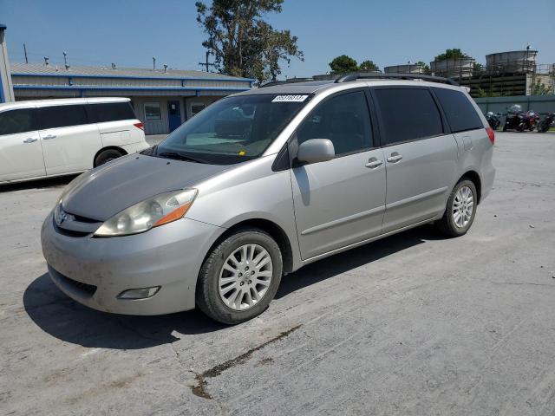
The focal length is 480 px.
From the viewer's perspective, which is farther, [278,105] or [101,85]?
[101,85]

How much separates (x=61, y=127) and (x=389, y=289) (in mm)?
8198

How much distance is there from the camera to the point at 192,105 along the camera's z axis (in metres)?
32.8

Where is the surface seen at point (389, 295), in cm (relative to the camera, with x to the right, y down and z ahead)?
(94, 74, 397)

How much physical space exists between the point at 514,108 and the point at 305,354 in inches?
1123

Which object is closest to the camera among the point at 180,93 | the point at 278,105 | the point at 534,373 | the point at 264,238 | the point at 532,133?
the point at 534,373

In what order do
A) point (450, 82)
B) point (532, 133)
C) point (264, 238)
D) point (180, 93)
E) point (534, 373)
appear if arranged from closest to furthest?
1. point (534, 373)
2. point (264, 238)
3. point (450, 82)
4. point (532, 133)
5. point (180, 93)

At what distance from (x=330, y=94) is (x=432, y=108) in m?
1.55

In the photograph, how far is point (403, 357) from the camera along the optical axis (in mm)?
3031

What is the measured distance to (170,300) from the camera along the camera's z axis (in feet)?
10.3

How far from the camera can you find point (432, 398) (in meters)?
2.62

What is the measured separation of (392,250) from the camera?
5227 mm

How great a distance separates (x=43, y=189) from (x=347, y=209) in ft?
25.5

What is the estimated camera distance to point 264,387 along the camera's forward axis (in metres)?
2.75

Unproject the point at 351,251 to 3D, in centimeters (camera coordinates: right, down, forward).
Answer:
(81, 48, 516)

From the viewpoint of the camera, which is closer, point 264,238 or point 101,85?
point 264,238

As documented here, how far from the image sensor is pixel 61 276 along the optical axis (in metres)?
3.43

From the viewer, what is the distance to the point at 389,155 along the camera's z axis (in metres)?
4.43

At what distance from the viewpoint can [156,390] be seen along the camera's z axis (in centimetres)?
275

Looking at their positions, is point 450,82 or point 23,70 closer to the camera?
point 450,82

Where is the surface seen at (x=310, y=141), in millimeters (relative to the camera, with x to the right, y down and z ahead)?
(252, -513, 3680)

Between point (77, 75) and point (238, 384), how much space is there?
26305 mm

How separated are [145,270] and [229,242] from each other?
1.98ft
